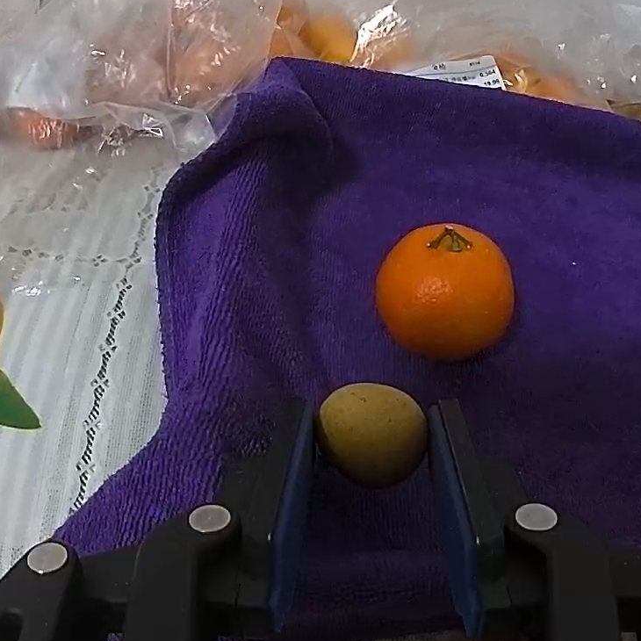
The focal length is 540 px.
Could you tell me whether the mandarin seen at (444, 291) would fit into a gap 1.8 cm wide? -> no
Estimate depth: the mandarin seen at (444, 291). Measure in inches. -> 5.9 in
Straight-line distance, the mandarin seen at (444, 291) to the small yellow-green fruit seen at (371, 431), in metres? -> 0.054 m
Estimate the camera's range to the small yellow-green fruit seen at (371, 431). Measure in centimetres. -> 10.8 cm
